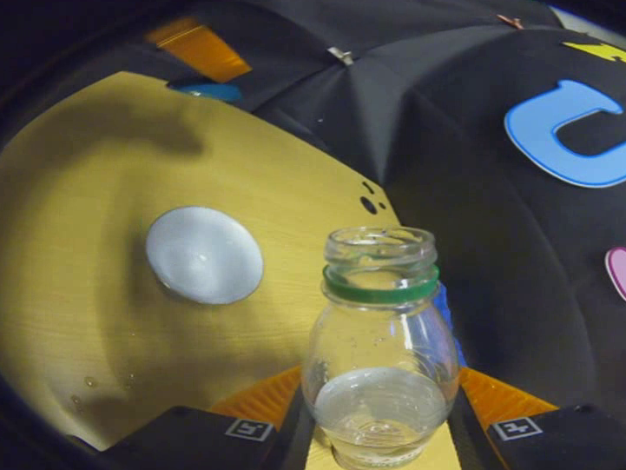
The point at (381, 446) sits 79 millimetres from the camera.
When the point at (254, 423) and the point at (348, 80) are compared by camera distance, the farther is the point at (348, 80).
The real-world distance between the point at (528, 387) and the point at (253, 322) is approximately 502 millimetres.
